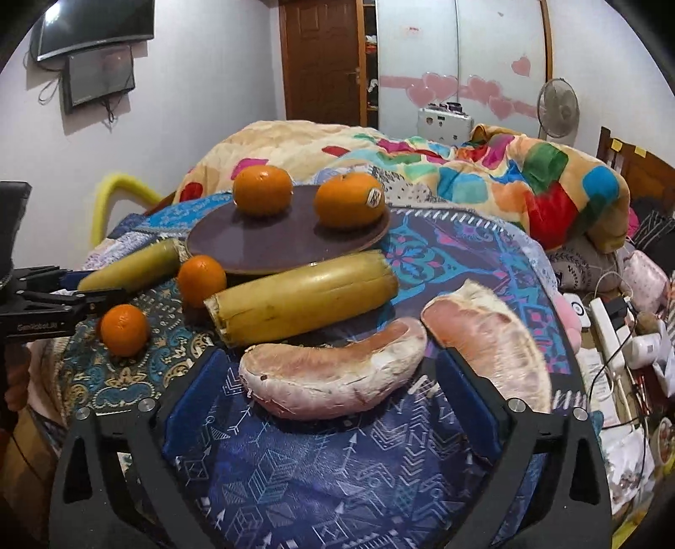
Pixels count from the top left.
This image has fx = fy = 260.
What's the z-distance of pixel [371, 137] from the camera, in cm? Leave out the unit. 82.1
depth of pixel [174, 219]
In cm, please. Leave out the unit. 31.3
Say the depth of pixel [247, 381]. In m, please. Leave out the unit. 0.106
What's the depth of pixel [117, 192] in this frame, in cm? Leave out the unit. 90.4
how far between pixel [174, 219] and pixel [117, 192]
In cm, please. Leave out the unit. 106.9
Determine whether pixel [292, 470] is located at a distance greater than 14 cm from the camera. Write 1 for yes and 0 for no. 0
